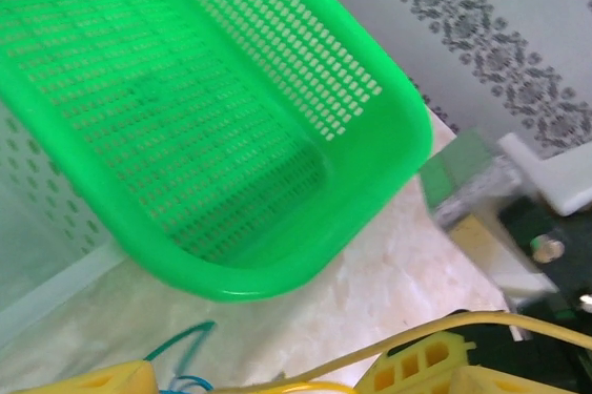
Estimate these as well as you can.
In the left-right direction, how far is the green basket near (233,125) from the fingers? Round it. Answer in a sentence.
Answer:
The left-right offset of the green basket near (233,125) with respect to the end effector is 6 cm to the left.
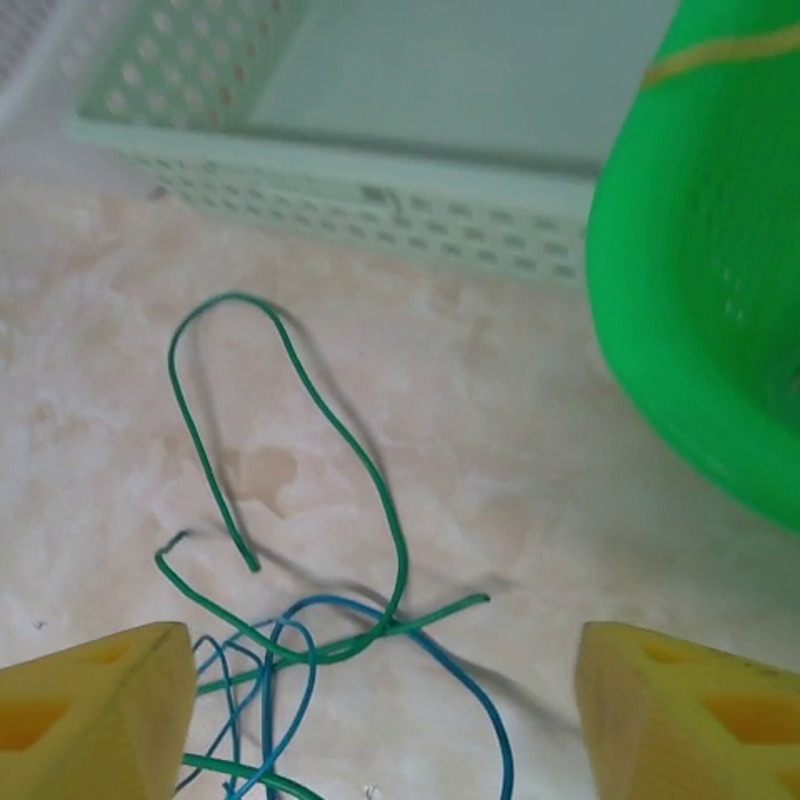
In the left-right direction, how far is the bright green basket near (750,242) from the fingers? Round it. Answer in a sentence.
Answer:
The left-right offset of the bright green basket near (750,242) with respect to the end effector is 11 cm to the right.
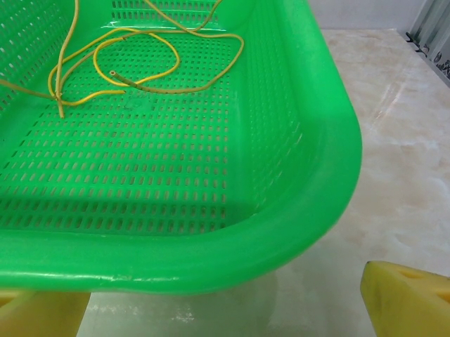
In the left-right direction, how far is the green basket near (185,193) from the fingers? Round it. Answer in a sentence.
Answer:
The left-right offset of the green basket near (185,193) with respect to the end effector is 3 cm to the left.
